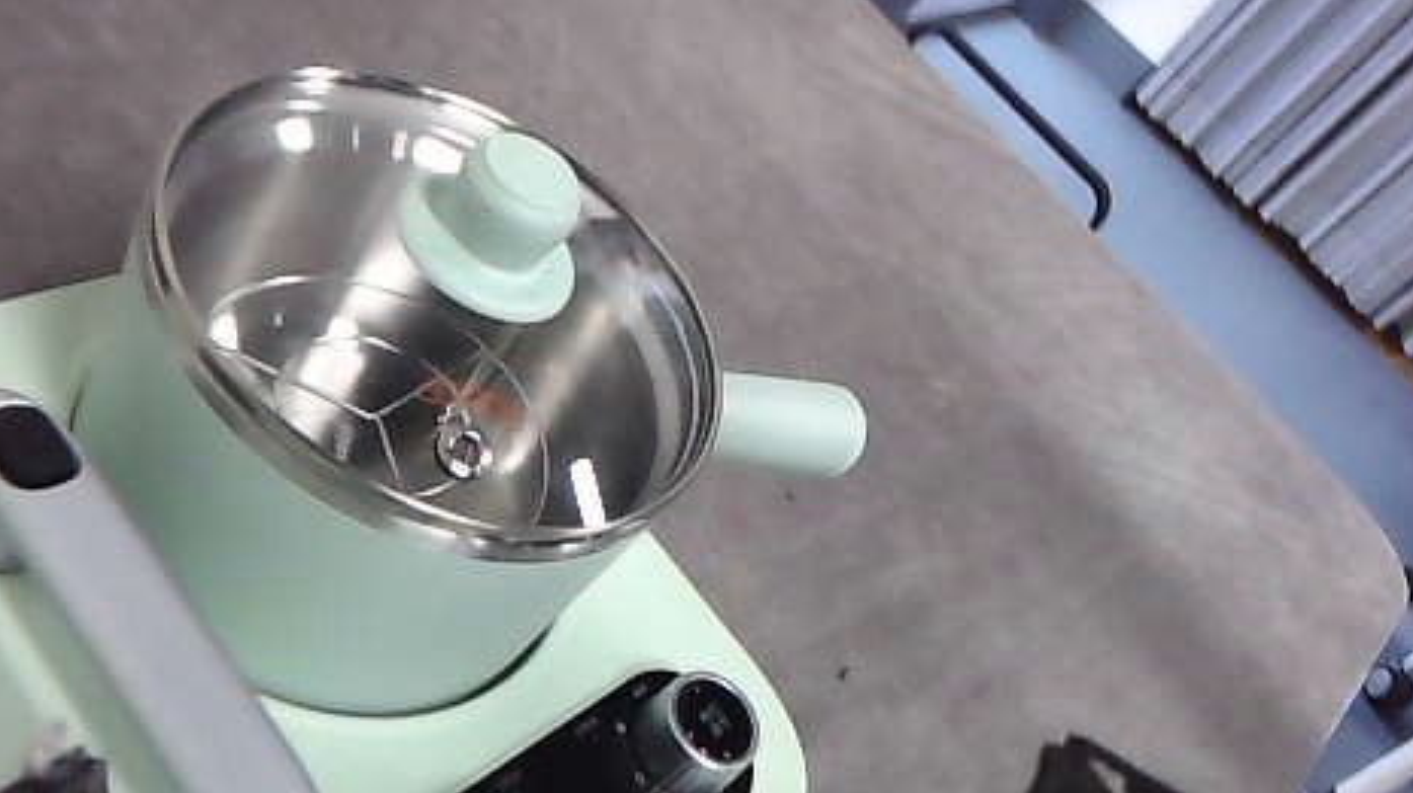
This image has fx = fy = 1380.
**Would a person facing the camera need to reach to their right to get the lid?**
yes

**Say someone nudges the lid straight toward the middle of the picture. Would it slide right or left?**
right

